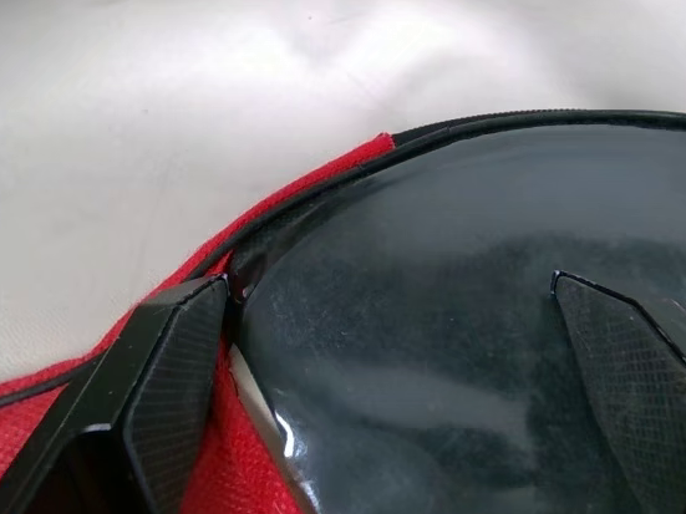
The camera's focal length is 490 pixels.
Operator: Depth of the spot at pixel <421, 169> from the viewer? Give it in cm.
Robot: 12.1 cm
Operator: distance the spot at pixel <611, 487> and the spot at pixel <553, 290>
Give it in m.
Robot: 0.038 m
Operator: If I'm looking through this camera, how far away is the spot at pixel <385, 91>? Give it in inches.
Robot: 6.5 in
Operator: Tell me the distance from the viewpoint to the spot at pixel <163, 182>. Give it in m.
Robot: 0.137 m
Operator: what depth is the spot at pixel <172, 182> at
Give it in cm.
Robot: 13.7 cm
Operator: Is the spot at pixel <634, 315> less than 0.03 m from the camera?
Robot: no
